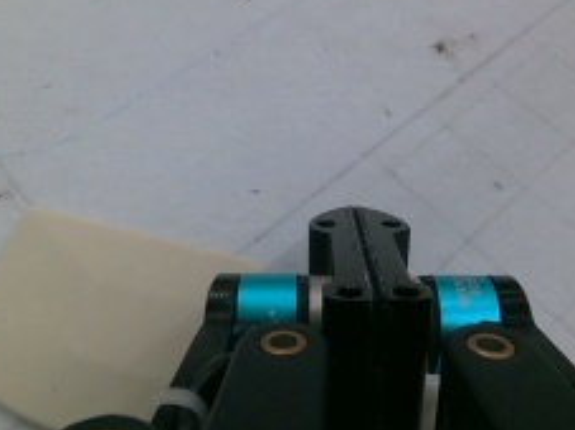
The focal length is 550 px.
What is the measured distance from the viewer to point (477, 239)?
0.386 feet

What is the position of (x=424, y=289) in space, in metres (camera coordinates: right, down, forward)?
(0.019, 0.011, 0.076)

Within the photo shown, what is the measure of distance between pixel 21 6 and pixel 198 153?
74 mm

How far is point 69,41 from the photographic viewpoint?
0.490 ft

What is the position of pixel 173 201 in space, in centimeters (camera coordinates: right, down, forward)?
(-2.5, -0.3, 12.4)

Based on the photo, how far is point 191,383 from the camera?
0.071 m

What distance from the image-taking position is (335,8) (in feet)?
0.508

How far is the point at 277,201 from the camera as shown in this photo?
123mm

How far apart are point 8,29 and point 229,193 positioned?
8.3 centimetres

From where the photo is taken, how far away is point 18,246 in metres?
0.118

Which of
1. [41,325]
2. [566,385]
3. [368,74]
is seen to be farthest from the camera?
[368,74]

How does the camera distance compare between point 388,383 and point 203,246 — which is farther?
point 203,246

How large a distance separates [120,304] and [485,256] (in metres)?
0.076

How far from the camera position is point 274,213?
0.122 meters

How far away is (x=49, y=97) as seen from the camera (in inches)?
5.50

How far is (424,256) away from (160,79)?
8.0 cm

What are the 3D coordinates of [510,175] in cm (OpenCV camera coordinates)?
(5.1, -0.9, 12.6)

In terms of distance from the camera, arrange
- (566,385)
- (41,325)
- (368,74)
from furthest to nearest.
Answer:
1. (368,74)
2. (41,325)
3. (566,385)

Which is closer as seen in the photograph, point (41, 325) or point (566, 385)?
point (566, 385)

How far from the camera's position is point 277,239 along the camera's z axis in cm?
11.8

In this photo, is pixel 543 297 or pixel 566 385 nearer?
pixel 566 385

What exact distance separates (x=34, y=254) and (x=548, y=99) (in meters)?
0.127

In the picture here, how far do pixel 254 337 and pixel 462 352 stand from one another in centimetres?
2.6
